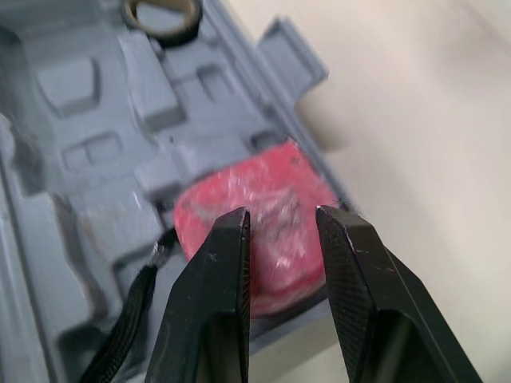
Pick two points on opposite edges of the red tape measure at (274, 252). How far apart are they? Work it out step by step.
True size ≈ 5.6 cm
Edges: (226, 168), (302, 299)
Apparent size = √((302 - 226)² + (299 - 168)²) = 151 px
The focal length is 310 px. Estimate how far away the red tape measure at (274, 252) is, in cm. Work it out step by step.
Distance = focal length · true size / apparent size = 310 · 5.6 / 151 = 11.5 cm
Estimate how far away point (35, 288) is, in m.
0.104
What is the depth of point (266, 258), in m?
0.104
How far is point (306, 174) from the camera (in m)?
0.125
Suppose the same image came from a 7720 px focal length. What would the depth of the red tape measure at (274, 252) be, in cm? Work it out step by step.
Distance = focal length · true size / apparent size = 7720 · 5.6 / 151 = 286.3 cm
